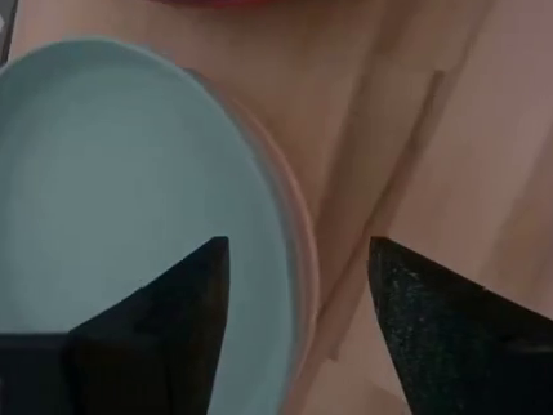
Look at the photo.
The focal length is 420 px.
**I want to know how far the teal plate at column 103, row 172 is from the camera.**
185 millimetres

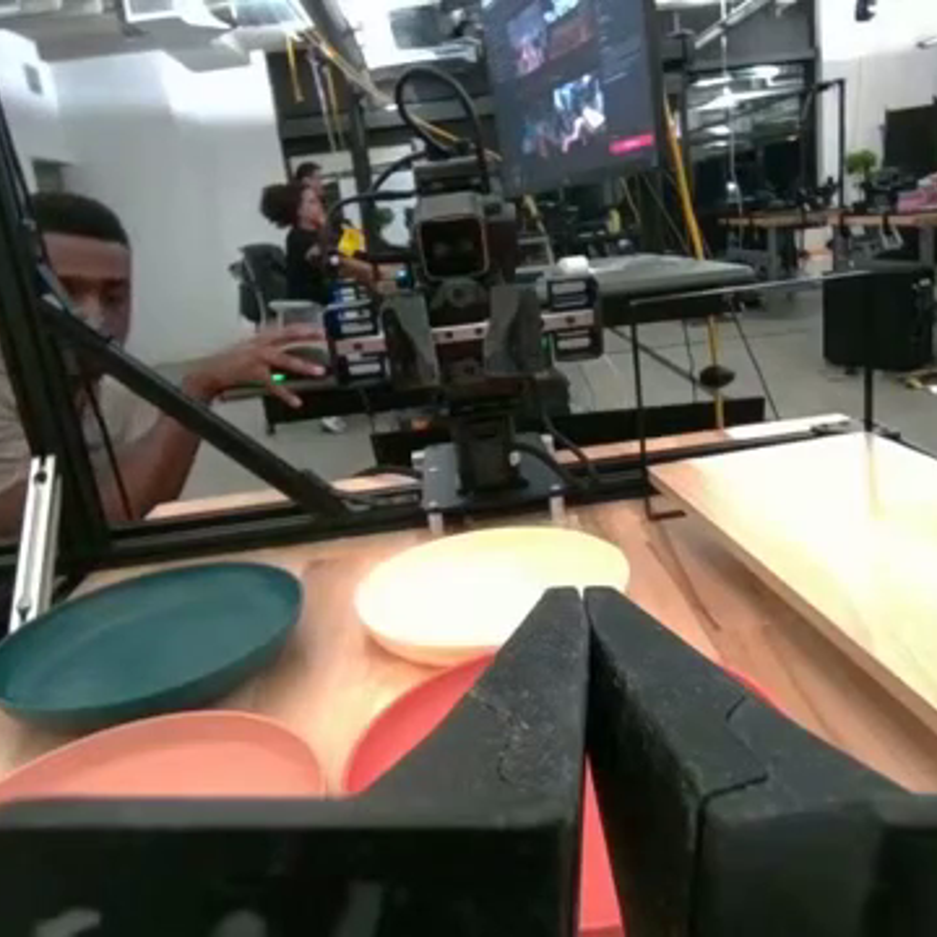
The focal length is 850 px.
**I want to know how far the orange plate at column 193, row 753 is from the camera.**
454 millimetres

